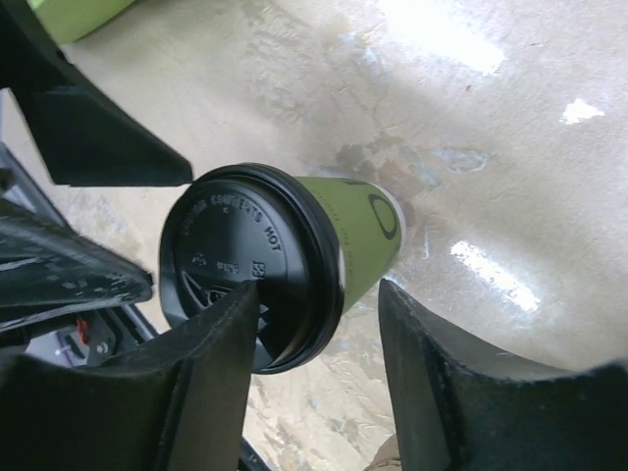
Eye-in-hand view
What's the z-distance of point x=486, y=238 from the camera?
Options: 213 millimeters | 102 millimeters | 49 millimeters
=> 213 millimeters
For the log: distance between point x=544, y=296 and point x=201, y=121?
Options: 277 millimeters | 121 millimeters | 183 millimeters
=> 277 millimeters
Depth order question: does point x=160, y=205 come after point x=230, y=236 going away from the camera?
Options: No | Yes
=> Yes
What's the distance to point x=201, y=121 from the camera position?
Options: 146 millimeters | 68 millimeters | 317 millimeters | 31 millimeters
=> 317 millimeters
